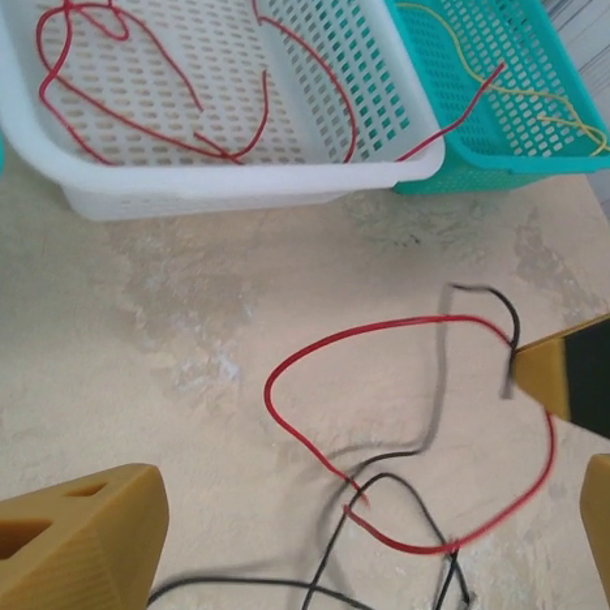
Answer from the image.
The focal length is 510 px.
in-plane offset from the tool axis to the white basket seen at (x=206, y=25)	5 in left, then 4 in up
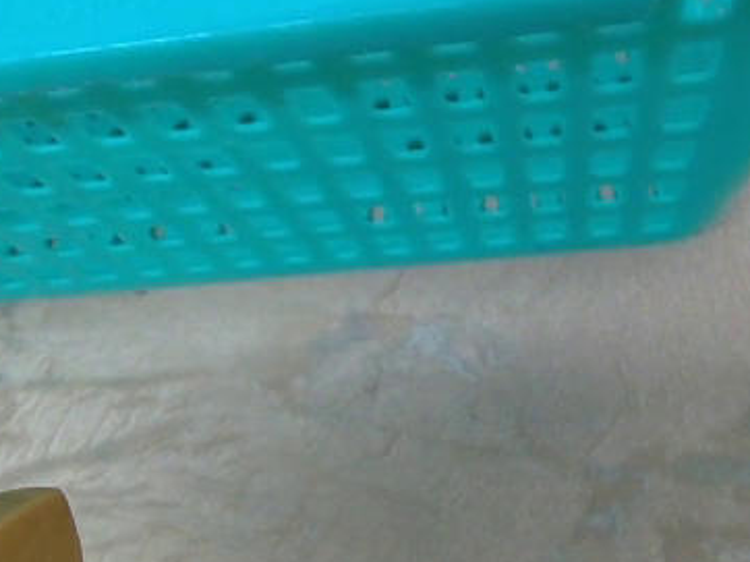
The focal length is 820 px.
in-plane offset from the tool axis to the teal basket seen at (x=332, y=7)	1 in left, then 2 in up
